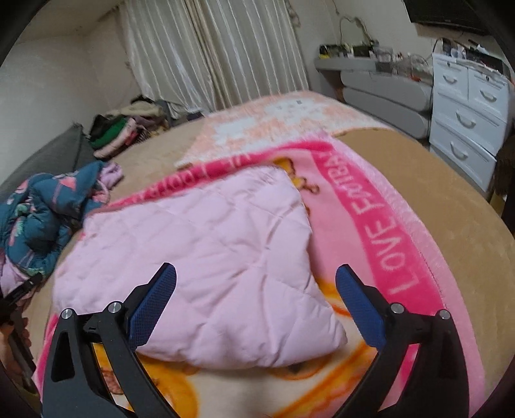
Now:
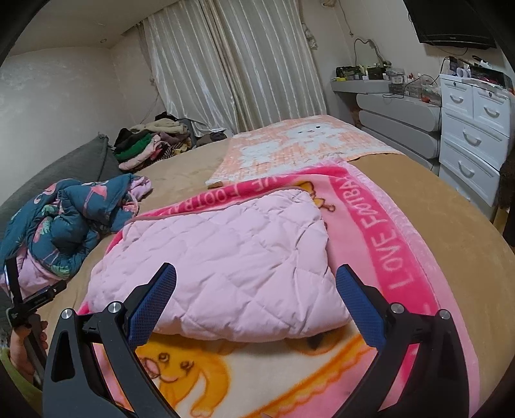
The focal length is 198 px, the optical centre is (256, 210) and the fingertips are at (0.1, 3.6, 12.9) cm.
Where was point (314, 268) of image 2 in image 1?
[292, 279]
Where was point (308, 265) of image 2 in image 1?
[284, 274]
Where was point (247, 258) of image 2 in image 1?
[203, 260]
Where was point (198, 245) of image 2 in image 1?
[148, 243]
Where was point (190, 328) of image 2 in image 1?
[142, 349]
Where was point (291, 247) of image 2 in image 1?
[261, 244]
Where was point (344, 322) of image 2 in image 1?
[331, 351]
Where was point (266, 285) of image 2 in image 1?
[226, 299]
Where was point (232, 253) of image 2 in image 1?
[184, 253]
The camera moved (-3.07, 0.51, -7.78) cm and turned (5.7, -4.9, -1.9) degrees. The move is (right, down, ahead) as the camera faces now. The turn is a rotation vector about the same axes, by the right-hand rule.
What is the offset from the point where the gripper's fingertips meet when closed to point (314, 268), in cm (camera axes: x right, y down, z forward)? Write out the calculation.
In image 1: (292, 279)
Lens distortion: small
Corrected for the turn = (292, 279) rotated by (-5.7, 4.9, 1.9) degrees = (309, 305)
Disparity in y = 305 − 268 = 37 px
Pixels from centre = 305 − 210 = 95 px
Depth = (focal length × move down − pixels from centre × move ahead) / disparity = (198 × 0.51 − 95 × (-7.78)) / 37 = (100.98 − (-739.1)) / 37 = 840.08 / 37 = 22.7 cm
Right of the camera ≈ 7.2 cm
Down from the camera ≈ 7.1 cm
Offset = (right, down, depth) − fingertips = (7.2, 7.1, 22.7) − (0.1, 3.6, 12.9) = (7.1, 3.5, 9.8) cm
Between the fingers? no
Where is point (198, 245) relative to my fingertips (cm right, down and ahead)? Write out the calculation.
In image 1: (148, 243)
Lens distortion: too large to triangulate
Depth ≈ 32.5 cm
Right of the camera ≈ -9.9 cm
Down from the camera ≈ 6.0 cm
Offset = (right, down, depth) − fingertips = (-9.9, 6.0, 32.5) − (0.1, 3.6, 12.9) = (-10.0, 2.4, 19.6) cm
Between the fingers? no
